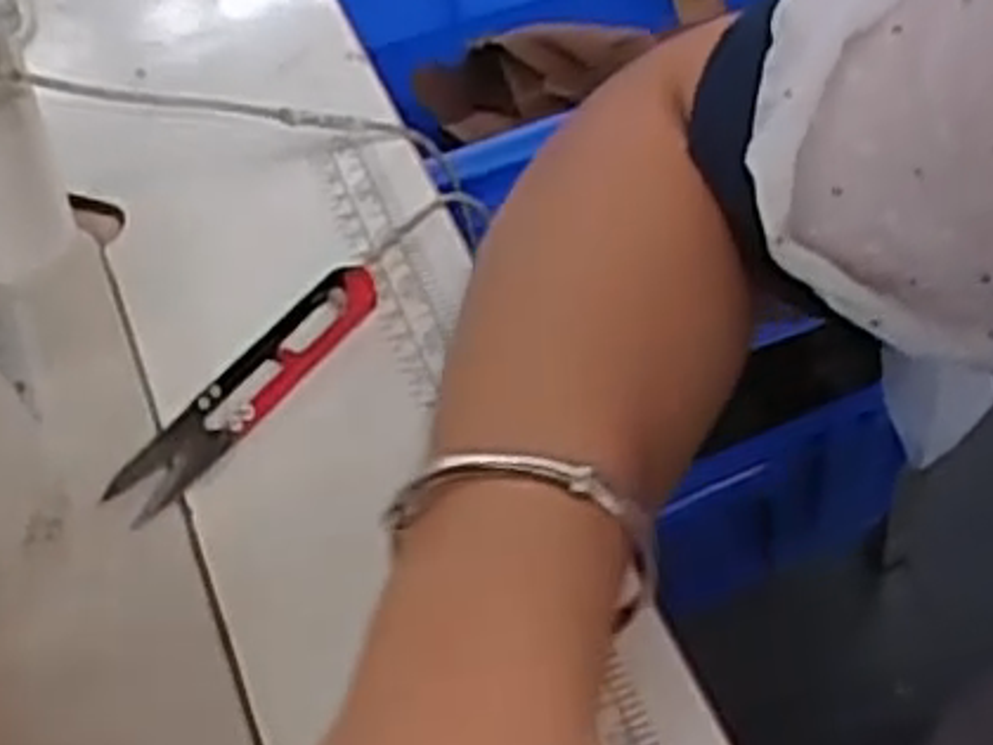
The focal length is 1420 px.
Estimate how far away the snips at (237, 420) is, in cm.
44.3
